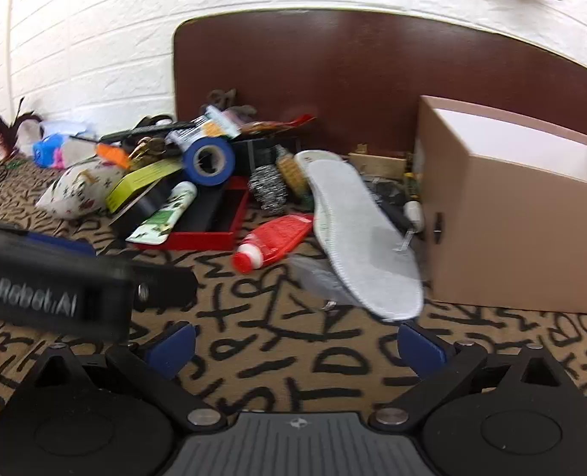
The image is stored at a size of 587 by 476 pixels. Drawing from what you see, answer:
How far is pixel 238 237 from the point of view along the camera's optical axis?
30.0cm

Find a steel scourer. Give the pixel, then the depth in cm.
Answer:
[269,187], 32.8 cm

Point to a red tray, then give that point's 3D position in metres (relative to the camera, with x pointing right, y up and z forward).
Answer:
[205,240], at (-0.078, -0.002, 0.276)

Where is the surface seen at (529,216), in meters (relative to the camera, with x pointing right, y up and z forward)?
(0.155, 0.016, 0.168)

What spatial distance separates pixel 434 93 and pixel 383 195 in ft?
0.639

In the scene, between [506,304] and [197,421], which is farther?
[506,304]

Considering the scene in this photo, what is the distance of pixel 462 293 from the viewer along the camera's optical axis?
8.53 inches

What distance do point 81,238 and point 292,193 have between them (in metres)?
0.246

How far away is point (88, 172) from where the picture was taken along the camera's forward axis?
11.81 inches

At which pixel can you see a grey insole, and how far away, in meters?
(358,232), 0.278 meters

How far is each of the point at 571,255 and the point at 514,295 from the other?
58 millimetres

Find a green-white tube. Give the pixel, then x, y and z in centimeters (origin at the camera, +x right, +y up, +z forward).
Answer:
(166,214), at (-11.8, 2.2, 28.2)

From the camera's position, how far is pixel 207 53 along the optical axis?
1.459 ft

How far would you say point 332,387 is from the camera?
163mm

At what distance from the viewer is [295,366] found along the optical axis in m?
0.176

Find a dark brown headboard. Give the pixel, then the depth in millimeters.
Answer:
[375, 74], 396 millimeters

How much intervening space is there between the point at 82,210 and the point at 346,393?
0.329m

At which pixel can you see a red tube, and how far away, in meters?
(277,240), 0.279 meters

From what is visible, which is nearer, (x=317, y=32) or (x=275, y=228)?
(x=275, y=228)

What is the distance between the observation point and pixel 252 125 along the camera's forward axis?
39.4cm

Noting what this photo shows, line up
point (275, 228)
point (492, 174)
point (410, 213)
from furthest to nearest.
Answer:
1. point (410, 213)
2. point (275, 228)
3. point (492, 174)

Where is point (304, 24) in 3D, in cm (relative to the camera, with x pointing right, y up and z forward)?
(1.4, 31.0, 38.7)

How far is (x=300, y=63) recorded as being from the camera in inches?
16.46
